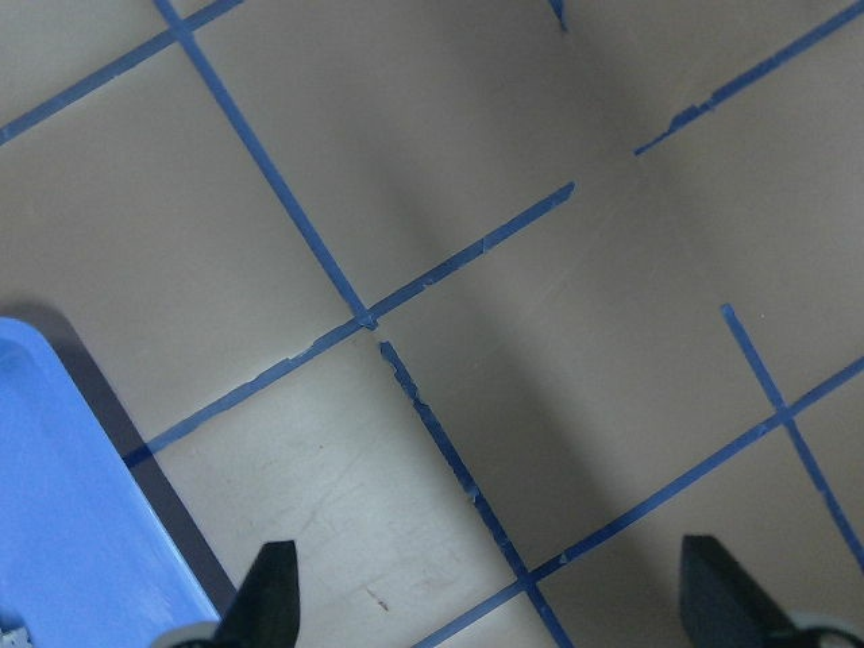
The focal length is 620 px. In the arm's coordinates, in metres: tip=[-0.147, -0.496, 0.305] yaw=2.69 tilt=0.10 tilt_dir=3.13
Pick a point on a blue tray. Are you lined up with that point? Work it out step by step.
Blue tray: at (95, 574)
Going straight down, the gripper lands at: (416, 377)
Error right in the image: about -0.235 m
Error up in the image: about -0.137 m
Image right, in the arm's axes = (cos(yaw), sin(yaw)) = (cos(2.69), sin(2.69)) = (-0.900, 0.436)
Image up, in the arm's axes = (-sin(yaw), cos(yaw)) = (-0.436, -0.900)
Move = error right * image right + error up * image up = -0.235 * (-0.900, 0.436) + (-0.137) * (-0.436, -0.900) = (0.271, 0.021) m
Target = tip + move = (-0.147, -0.496) + (0.271, 0.021) = (0.124, -0.475) m
Length of the move = sqrt(0.271^2 + 0.021^2) = 0.272 m
Lined up (within 0.02 m)? 0.272 >= 0.02, so no
